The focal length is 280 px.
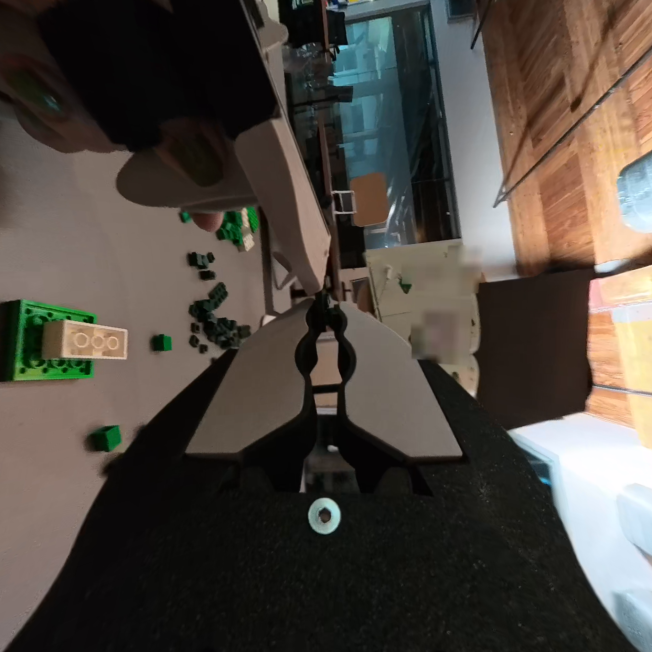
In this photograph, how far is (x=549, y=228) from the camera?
3.543 m

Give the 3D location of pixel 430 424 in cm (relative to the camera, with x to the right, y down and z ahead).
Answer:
(2.6, 2.5, 7.0)

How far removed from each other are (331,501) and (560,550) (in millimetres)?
41

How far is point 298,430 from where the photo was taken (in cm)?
6.9

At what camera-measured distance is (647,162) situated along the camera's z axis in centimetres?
159.6

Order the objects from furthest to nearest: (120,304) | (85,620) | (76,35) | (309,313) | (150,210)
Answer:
(150,210) → (120,304) → (309,313) → (76,35) → (85,620)

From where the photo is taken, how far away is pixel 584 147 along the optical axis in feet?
8.318

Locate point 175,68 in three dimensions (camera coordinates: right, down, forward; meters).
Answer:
(-0.037, -0.063, 0.067)

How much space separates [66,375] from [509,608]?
0.167 metres

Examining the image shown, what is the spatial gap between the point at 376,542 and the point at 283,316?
3.17 inches

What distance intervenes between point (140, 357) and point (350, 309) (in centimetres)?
14.4

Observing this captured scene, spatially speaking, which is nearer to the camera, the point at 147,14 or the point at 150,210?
the point at 147,14

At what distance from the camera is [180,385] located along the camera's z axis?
0.214m

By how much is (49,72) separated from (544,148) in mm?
4913

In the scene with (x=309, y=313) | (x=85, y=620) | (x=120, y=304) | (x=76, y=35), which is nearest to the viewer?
(x=85, y=620)

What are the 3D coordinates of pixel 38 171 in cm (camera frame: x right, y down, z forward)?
(-13.2, -7.1, 12.7)

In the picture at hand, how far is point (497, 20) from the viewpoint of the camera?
3.859 metres

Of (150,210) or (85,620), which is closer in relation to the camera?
(85,620)

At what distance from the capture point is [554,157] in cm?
334.7

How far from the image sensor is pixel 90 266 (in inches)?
5.85

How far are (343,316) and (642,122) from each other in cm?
392.3

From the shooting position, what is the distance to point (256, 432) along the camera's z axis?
68 millimetres

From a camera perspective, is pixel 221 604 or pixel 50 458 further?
pixel 50 458
